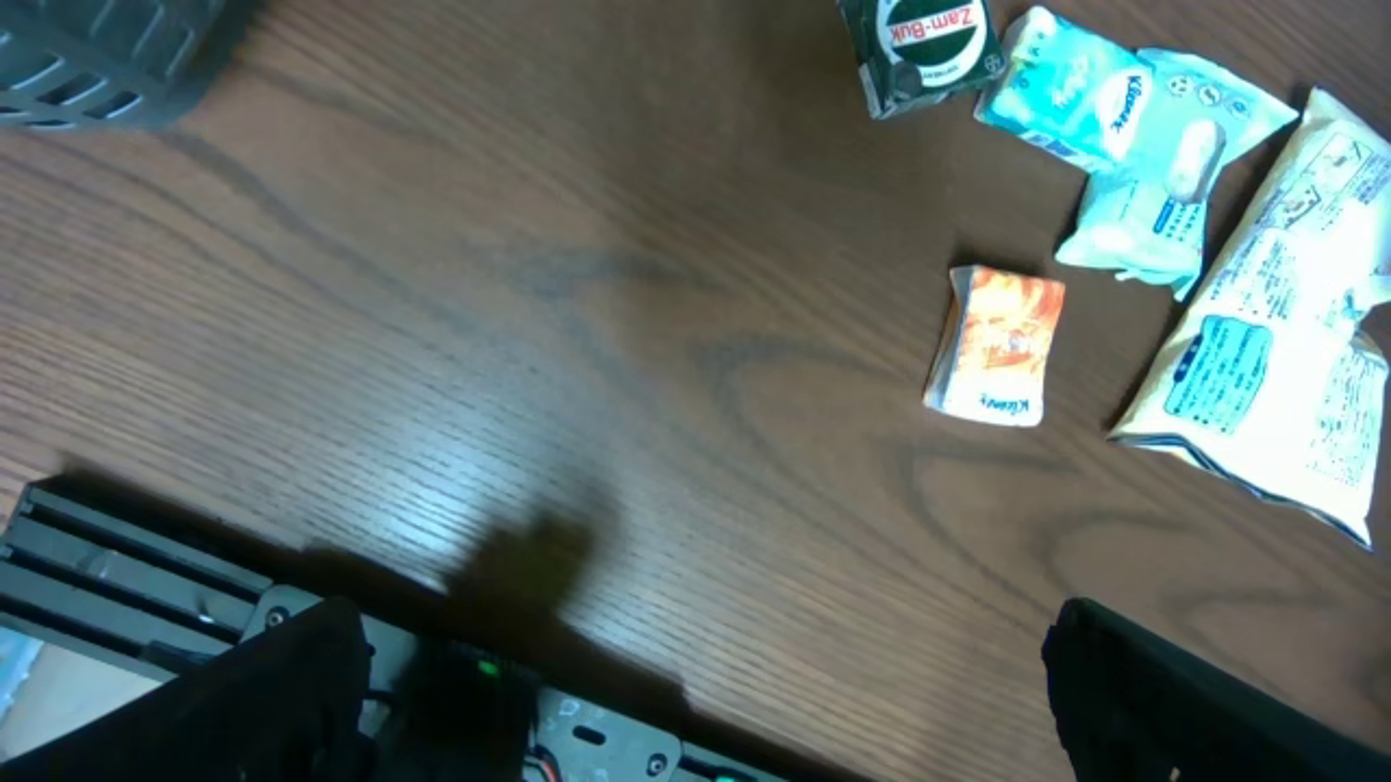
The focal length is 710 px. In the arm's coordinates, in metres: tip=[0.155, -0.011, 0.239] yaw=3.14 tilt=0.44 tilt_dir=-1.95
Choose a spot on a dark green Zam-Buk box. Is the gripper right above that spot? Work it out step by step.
Dark green Zam-Buk box: pixel (929, 57)
Going straight down, the gripper lands at: (609, 434)
Error right in the image ≈ 0.147 m
Error up in the image ≈ 0.180 m
Image right, in the arm's axes = (cos(yaw), sin(yaw)) = (cos(3.14), sin(3.14)) = (-1.000, 0.002)
Image up, in the arm's axes = (-sin(yaw), cos(yaw)) = (-0.002, -1.000)
Move = error right × image right + error up × image up = 0.147 × (-1.000, 0.002) + 0.180 × (-0.002, -1.000) = (-0.147, -0.180) m
Target = tip + move = (0.155, -0.011) + (-0.147, -0.180) = (0.008, -0.191) m
Distance to move = √((-0.147)² + (-0.180)²) = 0.232 m
Lined up (within 0.02 m)? 0.232 ≥ 0.02, so no
